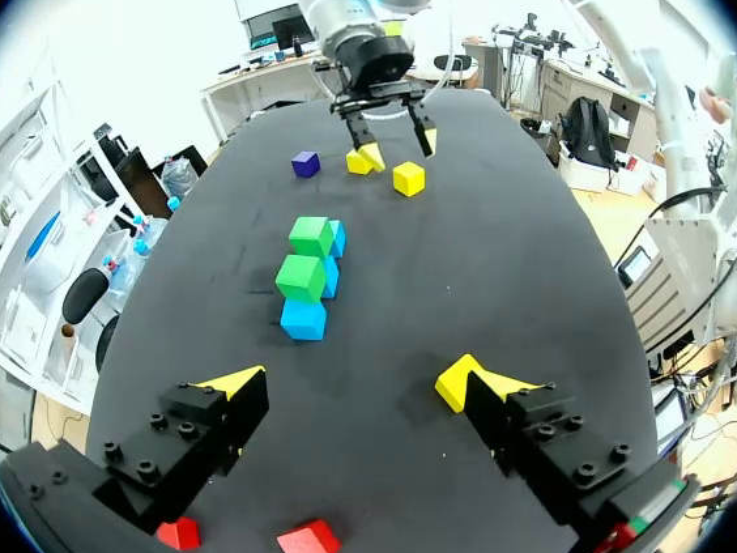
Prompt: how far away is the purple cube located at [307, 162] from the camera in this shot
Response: roughly 38.2 cm

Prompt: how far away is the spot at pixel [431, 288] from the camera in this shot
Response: roughly 26.0 cm

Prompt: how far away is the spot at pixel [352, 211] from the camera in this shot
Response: roughly 34.1 cm

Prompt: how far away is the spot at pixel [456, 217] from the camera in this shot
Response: roughly 31.2 cm

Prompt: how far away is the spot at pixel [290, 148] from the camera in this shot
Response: roughly 48.1 cm

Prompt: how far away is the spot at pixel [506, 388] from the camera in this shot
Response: roughly 8.0 cm

